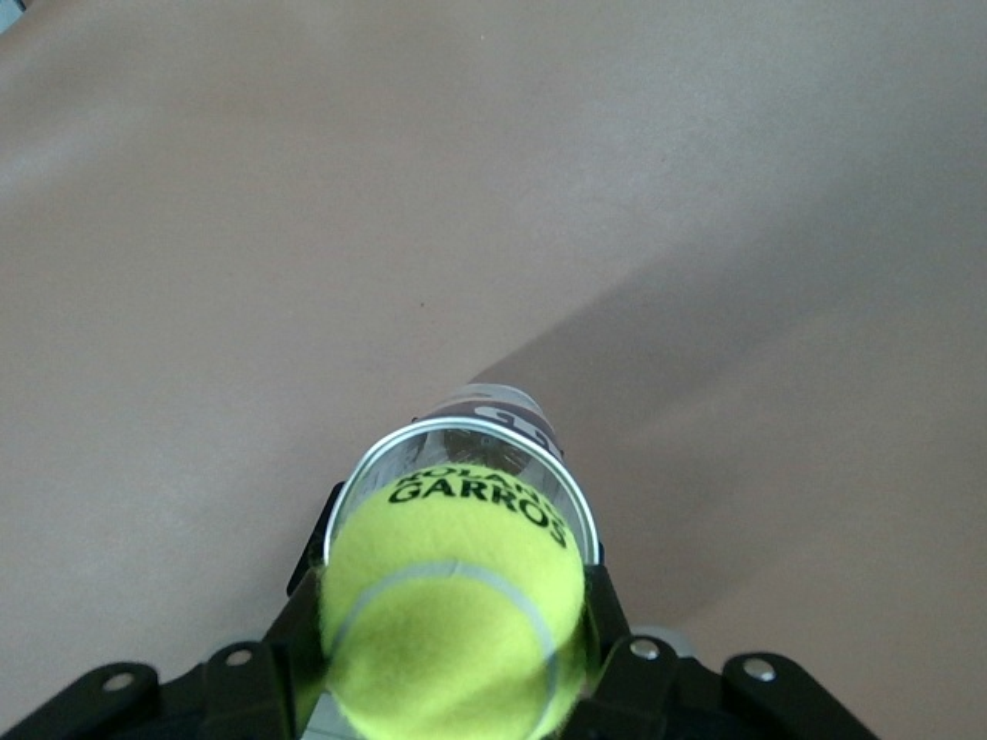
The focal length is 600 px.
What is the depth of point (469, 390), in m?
0.337
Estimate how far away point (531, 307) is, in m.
0.366
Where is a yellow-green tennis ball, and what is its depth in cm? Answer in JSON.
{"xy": [451, 600], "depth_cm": 11.8}
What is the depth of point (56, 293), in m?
0.364
